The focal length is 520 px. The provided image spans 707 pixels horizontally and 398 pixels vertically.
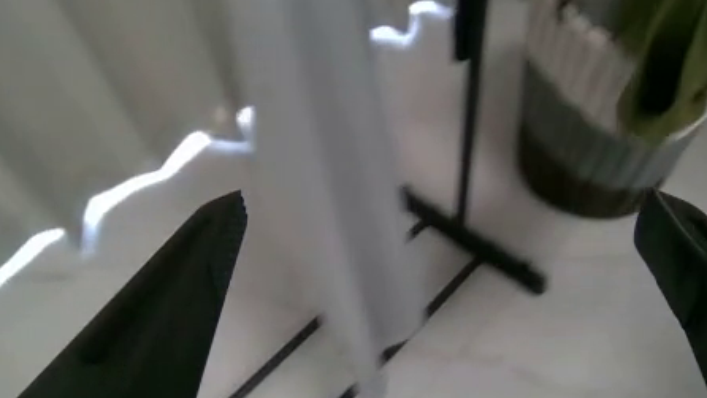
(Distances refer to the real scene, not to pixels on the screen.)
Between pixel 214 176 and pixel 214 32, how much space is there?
32.4 cm

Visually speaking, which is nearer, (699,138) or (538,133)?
(538,133)

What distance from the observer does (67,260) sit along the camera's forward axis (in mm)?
1137

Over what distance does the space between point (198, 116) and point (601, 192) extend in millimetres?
897

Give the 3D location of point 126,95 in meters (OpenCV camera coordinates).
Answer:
(-0.466, -0.212, 1.115)

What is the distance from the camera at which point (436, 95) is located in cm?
135.1

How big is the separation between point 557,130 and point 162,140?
866mm

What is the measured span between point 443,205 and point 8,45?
84.6 centimetres

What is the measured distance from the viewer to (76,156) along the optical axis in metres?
1.113

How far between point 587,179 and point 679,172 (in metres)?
0.340

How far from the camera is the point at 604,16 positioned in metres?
1.076

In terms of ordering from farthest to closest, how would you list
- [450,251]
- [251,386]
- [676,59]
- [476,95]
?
[450,251] > [251,386] > [476,95] > [676,59]

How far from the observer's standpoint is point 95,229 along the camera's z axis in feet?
3.877

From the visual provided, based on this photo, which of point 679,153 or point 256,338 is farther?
point 256,338

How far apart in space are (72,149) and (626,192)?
110.0 cm

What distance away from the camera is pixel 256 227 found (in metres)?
1.133

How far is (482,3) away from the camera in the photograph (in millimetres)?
661

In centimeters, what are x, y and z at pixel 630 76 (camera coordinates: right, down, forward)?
(39.3, -17.4, 70.3)

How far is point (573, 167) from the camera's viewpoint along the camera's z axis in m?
0.944

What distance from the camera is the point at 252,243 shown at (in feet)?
3.637

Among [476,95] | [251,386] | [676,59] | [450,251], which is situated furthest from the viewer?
[450,251]

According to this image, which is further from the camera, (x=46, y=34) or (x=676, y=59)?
(x=46, y=34)

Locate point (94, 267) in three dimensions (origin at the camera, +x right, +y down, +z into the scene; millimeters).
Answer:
(-538, 144, 1119)
